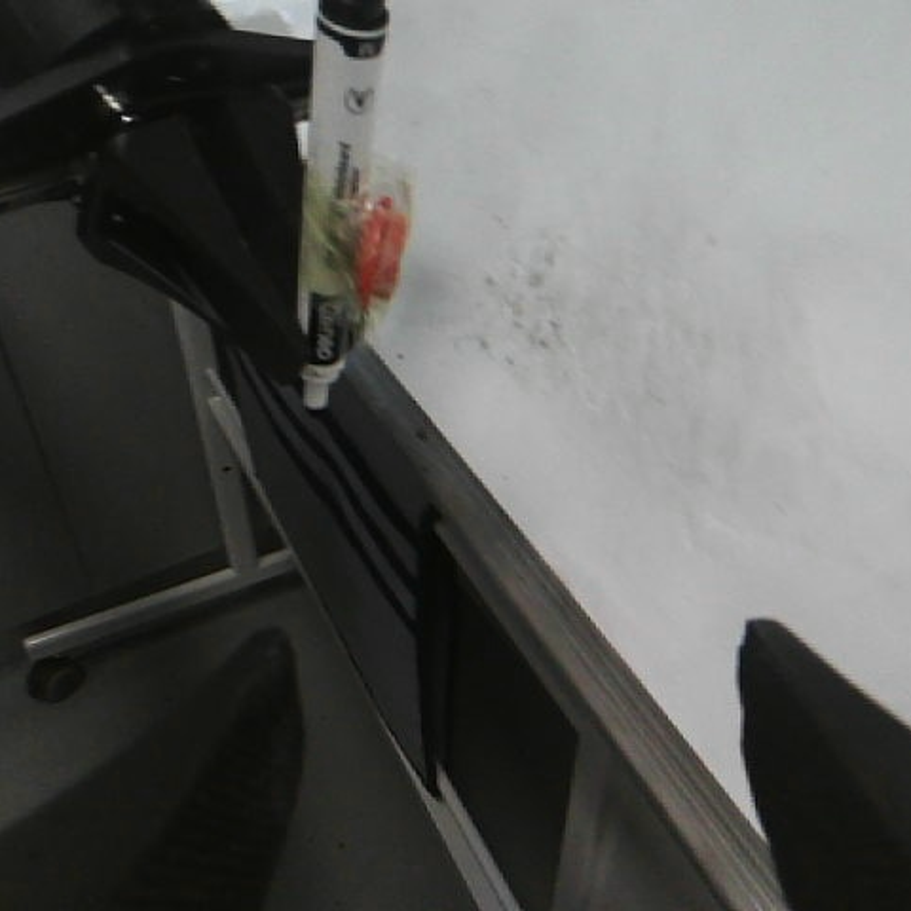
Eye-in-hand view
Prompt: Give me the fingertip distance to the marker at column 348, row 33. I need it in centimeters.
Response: 14.2

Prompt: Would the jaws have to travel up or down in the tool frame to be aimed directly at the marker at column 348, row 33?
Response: up

